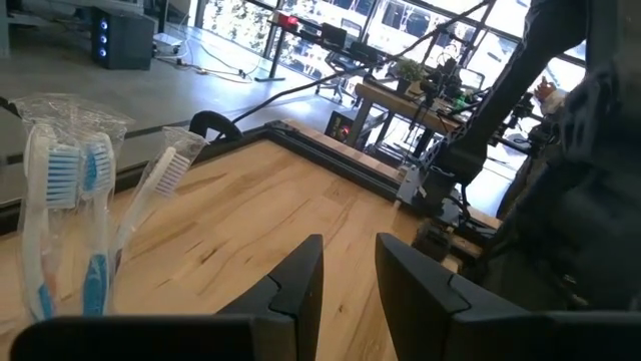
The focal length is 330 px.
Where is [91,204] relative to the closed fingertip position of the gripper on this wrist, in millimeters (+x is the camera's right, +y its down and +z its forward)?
(-125, -9, 50)

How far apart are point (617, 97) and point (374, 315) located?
0.29 m

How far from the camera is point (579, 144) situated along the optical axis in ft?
0.76

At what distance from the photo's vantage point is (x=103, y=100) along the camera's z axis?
2518 mm

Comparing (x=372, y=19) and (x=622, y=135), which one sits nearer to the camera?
(x=622, y=135)

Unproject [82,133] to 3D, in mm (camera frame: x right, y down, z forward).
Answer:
(-111, -23, 149)

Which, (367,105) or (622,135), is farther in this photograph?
(367,105)

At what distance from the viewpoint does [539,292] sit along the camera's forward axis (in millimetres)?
252

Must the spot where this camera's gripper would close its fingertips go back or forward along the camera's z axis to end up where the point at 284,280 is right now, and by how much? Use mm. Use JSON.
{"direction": "back", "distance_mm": 38}

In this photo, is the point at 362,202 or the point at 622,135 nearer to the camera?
the point at 622,135

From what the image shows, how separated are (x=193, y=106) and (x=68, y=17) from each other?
1.53 metres

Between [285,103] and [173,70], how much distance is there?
1.32m

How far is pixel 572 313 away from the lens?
3.7 centimetres

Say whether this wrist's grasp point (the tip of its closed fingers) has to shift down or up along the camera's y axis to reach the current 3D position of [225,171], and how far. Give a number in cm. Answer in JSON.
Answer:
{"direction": "up", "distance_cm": 3.8}

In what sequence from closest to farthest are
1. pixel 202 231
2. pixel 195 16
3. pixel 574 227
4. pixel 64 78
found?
pixel 574 227 → pixel 202 231 → pixel 64 78 → pixel 195 16

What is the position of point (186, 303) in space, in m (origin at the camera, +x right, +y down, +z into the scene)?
(-0.127, 0.112, 0.302)

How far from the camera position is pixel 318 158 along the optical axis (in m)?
0.68

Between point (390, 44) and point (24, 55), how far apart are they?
380.3cm

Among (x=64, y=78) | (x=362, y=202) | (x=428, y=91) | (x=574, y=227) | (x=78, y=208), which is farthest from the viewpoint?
(x=64, y=78)

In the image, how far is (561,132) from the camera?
25.6cm

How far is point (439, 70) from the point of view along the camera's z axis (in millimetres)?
1761

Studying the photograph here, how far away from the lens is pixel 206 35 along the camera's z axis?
198.26 inches

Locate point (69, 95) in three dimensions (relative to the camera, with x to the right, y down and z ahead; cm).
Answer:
(-189.5, -65.9, 239.9)

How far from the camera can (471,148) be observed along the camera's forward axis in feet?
1.80

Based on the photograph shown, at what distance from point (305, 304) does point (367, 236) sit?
0.45m

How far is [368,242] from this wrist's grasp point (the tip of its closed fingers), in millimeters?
393

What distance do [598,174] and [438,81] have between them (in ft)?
5.27
